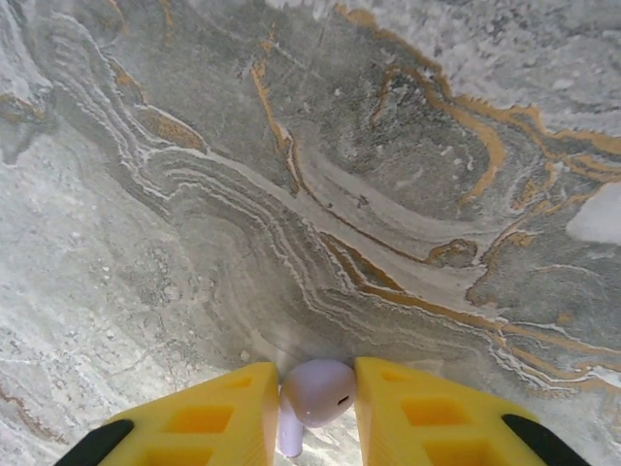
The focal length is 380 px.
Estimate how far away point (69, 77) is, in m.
0.08
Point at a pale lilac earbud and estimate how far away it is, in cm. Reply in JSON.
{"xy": [317, 392], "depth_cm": 8.6}
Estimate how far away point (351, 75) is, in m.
0.07
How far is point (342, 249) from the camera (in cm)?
8.3
